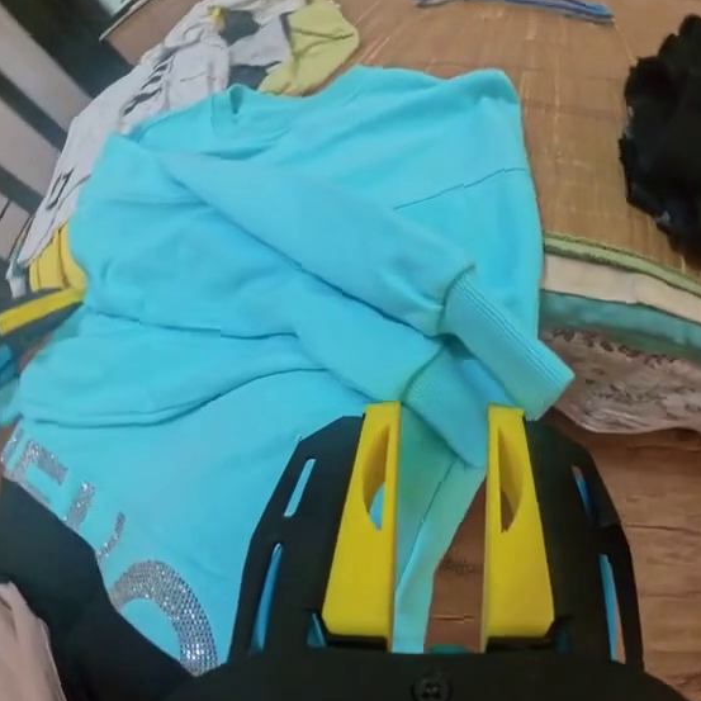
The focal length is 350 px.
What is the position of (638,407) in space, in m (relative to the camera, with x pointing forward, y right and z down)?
(0.279, 0.290, 0.049)

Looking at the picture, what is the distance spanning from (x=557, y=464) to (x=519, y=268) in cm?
14.2

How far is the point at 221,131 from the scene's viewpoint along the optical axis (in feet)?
1.268

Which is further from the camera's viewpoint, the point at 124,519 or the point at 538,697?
the point at 124,519

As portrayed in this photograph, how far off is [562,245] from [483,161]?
82 millimetres

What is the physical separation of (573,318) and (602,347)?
5.1cm

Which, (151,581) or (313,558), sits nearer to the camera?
(313,558)

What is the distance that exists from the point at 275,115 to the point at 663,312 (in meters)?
0.405

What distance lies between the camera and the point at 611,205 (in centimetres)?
20.4

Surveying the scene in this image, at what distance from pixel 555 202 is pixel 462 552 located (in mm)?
614

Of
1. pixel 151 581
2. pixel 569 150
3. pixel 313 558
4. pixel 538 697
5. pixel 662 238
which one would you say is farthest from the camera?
pixel 569 150

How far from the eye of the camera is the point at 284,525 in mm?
75

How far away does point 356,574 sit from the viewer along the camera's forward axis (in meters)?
0.062

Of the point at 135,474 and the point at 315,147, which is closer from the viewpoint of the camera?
the point at 135,474

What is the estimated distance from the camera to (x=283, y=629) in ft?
0.174

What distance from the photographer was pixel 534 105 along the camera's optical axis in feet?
0.888

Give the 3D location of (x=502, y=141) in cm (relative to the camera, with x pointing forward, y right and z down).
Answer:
(22.5, 10.2, -15.8)

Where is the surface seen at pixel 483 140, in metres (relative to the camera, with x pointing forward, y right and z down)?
(0.236, 0.092, -0.164)

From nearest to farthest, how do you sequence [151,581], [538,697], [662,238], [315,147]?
[538,697] < [151,581] < [662,238] < [315,147]

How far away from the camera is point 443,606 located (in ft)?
1.800

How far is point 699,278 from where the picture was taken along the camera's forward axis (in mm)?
163

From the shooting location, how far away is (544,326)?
235 millimetres

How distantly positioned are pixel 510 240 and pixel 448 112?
0.158m
